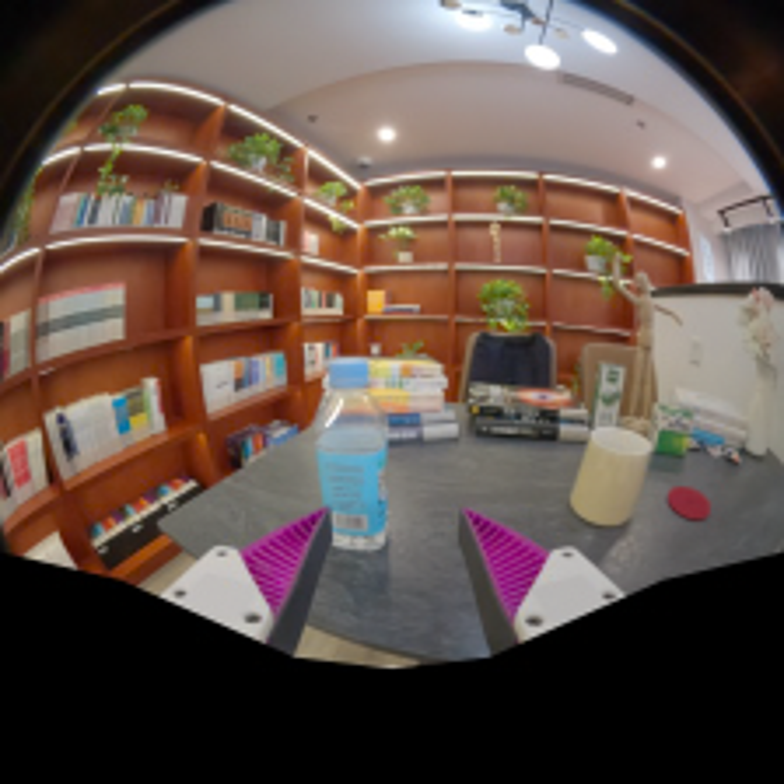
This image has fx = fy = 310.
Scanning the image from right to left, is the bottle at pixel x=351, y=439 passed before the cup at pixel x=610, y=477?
no
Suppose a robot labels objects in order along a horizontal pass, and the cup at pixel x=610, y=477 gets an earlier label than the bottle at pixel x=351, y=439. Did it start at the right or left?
right
